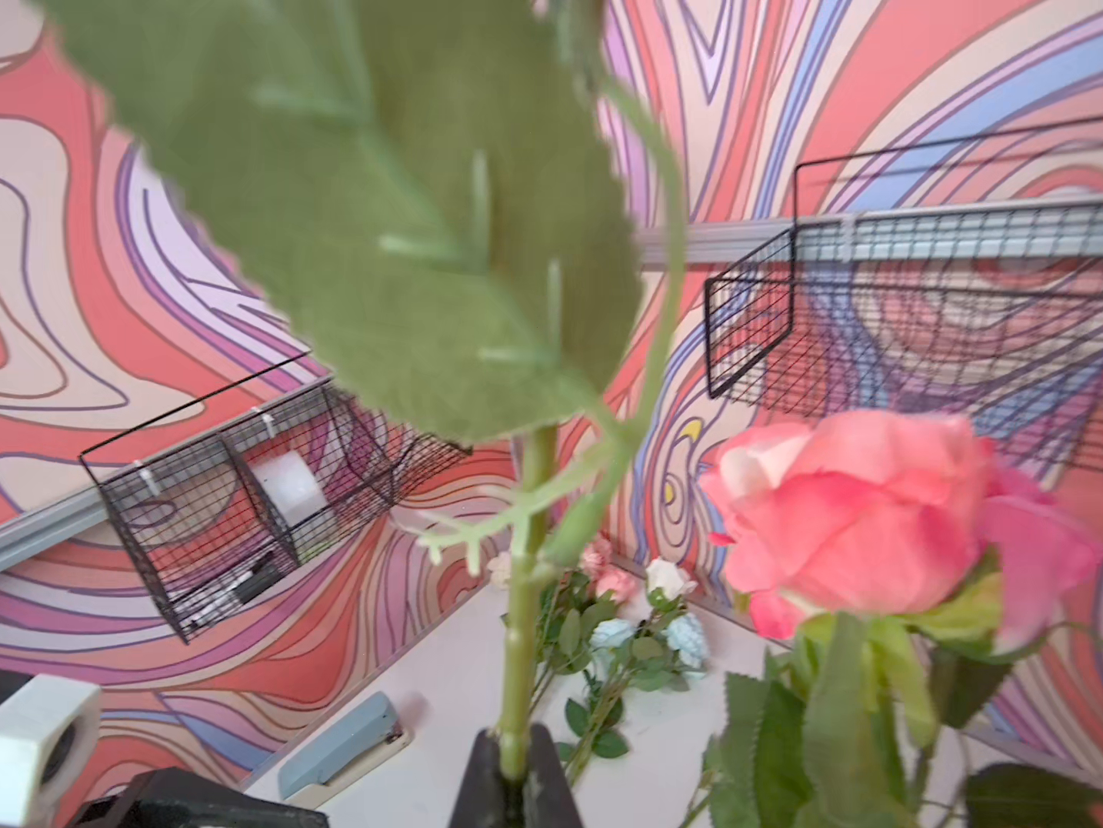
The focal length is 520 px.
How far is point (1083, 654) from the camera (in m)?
0.465
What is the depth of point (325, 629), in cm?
73.6
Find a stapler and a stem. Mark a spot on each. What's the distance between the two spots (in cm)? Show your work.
Stapler: pixel (368, 736), depth ≈ 60.3 cm
Stem: pixel (522, 656), depth ≈ 8.0 cm
Difference across the image ≈ 31.8 cm
Depth difference = 60.3 − 8.0 = 52.3 cm
Total distance = √(difference across the image² + depth difference²) = √(31.8² + 52.3²) = 61.2 cm
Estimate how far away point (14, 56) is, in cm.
42.1
